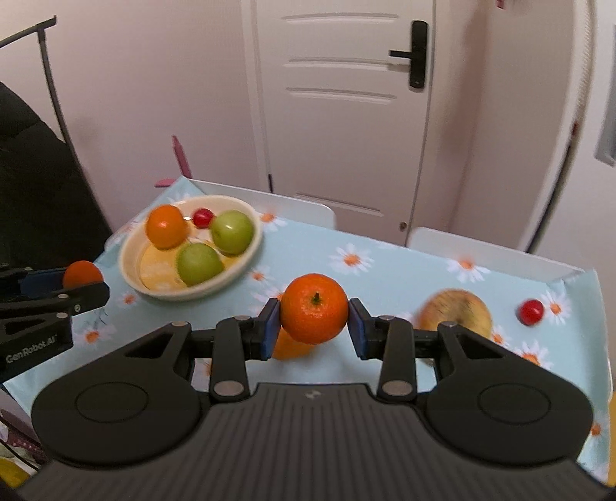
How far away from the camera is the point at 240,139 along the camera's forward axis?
4.254 ft

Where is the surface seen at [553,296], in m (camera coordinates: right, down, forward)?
(0.324, 0.079, 0.277)

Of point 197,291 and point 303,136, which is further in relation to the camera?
point 303,136

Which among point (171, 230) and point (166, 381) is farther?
point (171, 230)

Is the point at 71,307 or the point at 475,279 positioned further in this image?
the point at 475,279

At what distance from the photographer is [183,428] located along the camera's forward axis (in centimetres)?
4.1

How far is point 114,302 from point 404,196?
1214mm

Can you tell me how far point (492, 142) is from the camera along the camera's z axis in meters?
0.633

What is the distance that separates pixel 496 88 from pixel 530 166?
0.405 m

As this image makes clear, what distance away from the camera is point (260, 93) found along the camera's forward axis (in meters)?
1.232

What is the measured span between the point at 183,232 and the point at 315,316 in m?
0.308

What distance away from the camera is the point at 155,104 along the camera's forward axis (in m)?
0.796

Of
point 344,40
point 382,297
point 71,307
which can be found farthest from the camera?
point 344,40

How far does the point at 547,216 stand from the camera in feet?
1.051

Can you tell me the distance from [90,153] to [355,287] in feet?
2.654

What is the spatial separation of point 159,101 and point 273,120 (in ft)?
1.991

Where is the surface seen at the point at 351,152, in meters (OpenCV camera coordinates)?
(0.181, -0.377, 1.248)

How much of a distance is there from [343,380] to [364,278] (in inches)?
5.12

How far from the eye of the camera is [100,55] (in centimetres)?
52.8

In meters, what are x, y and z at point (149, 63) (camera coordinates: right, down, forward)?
(-0.529, -0.566, 0.706)

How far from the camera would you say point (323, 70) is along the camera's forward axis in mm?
1063

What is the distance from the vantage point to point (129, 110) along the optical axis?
2.327ft

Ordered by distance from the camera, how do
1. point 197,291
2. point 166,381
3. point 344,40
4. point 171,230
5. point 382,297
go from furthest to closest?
1. point 344,40
2. point 171,230
3. point 382,297
4. point 197,291
5. point 166,381
